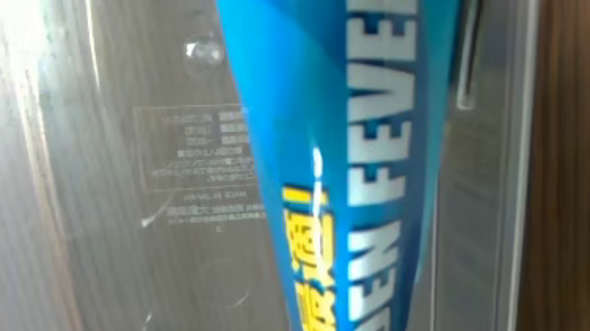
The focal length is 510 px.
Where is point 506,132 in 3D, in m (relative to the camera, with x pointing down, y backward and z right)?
(-0.013, -0.190, 0.082)

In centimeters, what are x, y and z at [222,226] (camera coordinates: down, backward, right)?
(2.3, -19.2, -2.6)

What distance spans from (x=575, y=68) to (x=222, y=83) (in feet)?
0.436

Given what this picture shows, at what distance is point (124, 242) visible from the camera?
0.192m

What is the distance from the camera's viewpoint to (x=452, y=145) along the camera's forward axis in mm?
190

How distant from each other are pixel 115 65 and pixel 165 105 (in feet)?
0.067

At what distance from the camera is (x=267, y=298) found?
0.199 m

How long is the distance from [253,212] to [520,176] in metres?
0.106

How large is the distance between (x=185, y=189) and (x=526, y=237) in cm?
13.7

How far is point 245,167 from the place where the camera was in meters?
0.187

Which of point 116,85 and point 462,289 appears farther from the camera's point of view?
point 462,289

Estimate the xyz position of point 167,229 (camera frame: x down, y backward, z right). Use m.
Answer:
(0.024, -0.192, -0.046)

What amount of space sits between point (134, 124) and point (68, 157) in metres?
0.025

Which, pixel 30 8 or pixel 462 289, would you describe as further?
pixel 462 289

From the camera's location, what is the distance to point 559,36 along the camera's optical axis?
18.3 centimetres

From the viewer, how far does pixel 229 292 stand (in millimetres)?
198

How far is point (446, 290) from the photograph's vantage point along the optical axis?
8.02 inches

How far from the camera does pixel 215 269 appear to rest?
19.6cm

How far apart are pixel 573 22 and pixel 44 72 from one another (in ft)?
0.616

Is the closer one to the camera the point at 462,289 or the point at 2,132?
the point at 2,132

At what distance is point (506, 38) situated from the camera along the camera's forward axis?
0.183m
